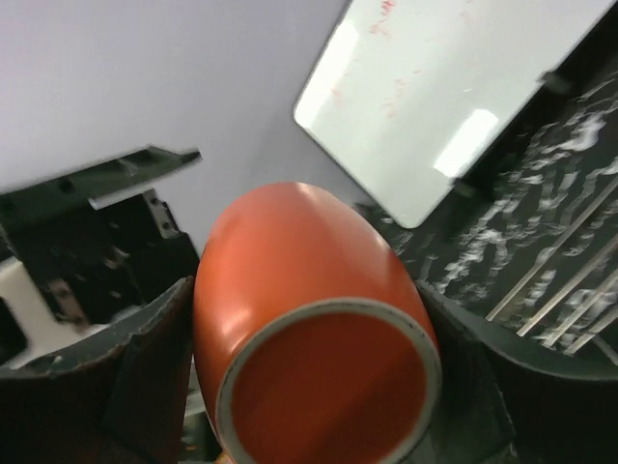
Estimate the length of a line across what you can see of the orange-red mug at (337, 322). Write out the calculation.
Actual span ≈ 6.4 cm
Opposite edges: (194, 322), (431, 322)
Span in the image = 431 − 194 = 237 px
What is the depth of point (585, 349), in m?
0.328
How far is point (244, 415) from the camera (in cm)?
9.0
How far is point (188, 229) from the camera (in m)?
0.784
